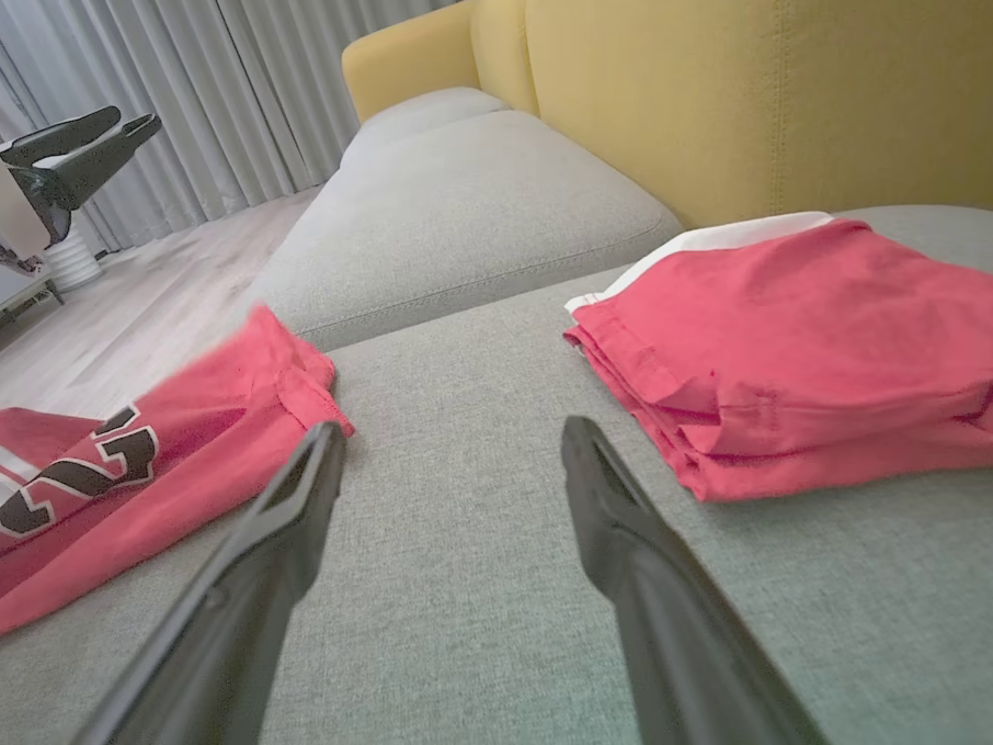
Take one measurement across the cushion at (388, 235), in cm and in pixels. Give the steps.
True size: about 48.1 cm
Edge pixels: (260, 273), (614, 170)
Apparent size = sqrt((614 - 260)^2 + (273 - 170)^2) = 369 px
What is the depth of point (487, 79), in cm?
206.0
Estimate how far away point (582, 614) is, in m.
0.17
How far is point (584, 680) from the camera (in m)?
0.15
